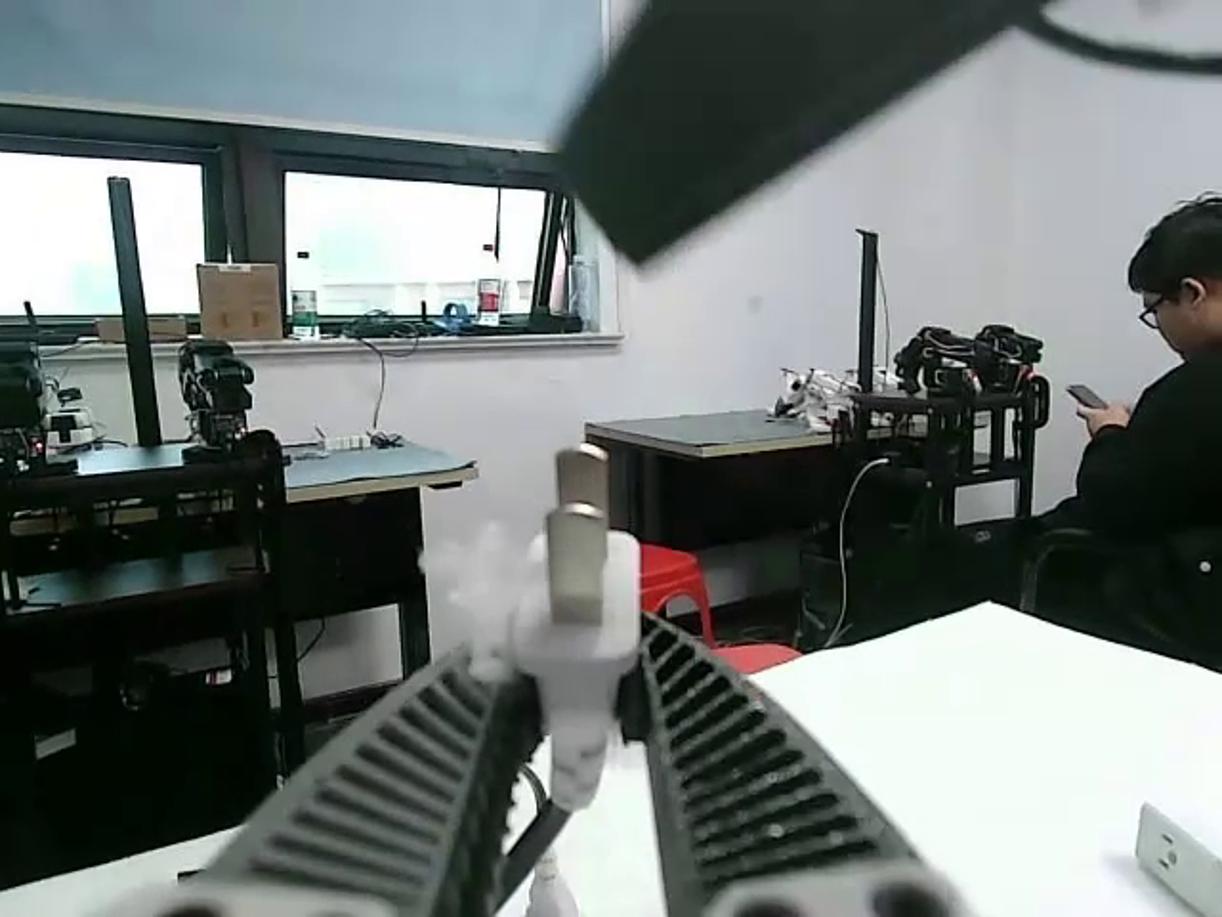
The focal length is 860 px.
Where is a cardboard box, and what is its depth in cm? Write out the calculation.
Position in the image: (239, 298)
Edge pixels: (240, 264), (240, 341)
Apparent size = 341 - 264 = 77 px
Real size ≈ 13.3 cm
Distance from the camera = focal length * real size / apparent size = 860 * 13.3 / 77 = 148.5 cm
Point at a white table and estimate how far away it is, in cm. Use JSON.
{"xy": [993, 690], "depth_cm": 50.5}
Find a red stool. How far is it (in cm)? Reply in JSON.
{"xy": [673, 575], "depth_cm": 148.3}
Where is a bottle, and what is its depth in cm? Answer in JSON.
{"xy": [491, 304], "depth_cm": 187.5}
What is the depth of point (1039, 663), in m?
0.537
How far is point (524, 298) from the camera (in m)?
1.908
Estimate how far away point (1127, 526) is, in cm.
108.5
